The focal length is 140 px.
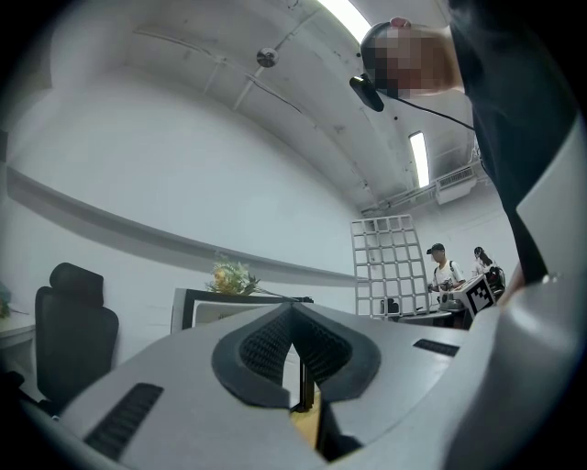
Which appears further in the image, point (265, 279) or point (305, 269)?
point (305, 269)

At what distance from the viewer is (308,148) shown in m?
1.788

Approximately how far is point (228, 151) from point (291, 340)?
54.17 inches

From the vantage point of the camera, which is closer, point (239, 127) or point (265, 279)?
point (265, 279)

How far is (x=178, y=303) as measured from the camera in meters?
0.315

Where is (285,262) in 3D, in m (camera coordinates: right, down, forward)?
(-0.046, 0.234, 1.102)

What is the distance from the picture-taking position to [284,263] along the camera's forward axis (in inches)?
44.50

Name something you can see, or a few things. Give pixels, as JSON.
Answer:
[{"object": "shelf", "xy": [392, 267]}, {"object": "fridge", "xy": [226, 310]}]

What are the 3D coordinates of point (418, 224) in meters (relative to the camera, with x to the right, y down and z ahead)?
(2.900, -0.219, 2.500)

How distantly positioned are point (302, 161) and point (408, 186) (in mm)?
2302

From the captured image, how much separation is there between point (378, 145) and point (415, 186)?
1.407 meters

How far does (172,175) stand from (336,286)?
6.339 ft

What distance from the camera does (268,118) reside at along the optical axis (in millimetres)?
1414

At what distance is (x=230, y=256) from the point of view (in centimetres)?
91.0

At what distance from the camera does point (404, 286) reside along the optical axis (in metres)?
2.376

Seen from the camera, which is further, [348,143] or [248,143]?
[348,143]

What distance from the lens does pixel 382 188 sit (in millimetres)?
2498

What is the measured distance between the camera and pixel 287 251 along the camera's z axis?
117.7cm
